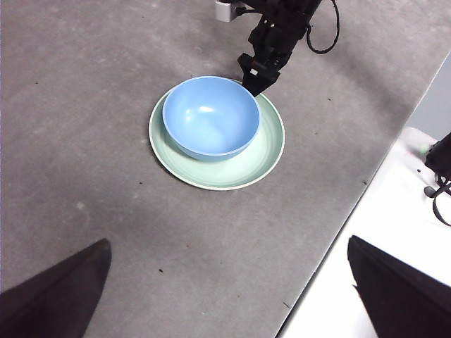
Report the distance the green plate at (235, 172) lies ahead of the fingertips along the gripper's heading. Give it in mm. 328 millimetres.
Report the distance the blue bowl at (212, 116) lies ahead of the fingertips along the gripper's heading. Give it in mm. 395 millimetres.
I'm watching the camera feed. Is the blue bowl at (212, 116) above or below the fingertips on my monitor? Above.
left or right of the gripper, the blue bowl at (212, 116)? Left.
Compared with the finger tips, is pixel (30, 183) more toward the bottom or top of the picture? Top.
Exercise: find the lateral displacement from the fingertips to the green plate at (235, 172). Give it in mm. Right by 6 millimetres.
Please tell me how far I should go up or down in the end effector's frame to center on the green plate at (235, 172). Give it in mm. Down by 96 millimetres.
